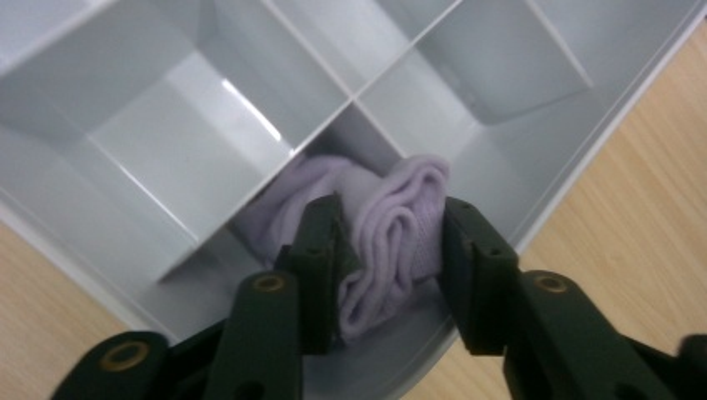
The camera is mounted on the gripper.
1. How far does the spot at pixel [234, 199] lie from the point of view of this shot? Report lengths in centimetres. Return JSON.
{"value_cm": 15.2}
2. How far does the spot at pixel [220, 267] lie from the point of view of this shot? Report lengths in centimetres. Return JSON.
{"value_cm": 14.9}
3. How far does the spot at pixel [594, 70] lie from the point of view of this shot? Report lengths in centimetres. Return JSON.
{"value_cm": 15.2}
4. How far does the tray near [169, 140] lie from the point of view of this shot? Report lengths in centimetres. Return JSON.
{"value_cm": 14.6}
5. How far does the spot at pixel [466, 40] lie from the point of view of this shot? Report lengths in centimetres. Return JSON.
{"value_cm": 16.4}
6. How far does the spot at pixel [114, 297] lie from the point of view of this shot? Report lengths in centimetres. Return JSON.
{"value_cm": 7.1}
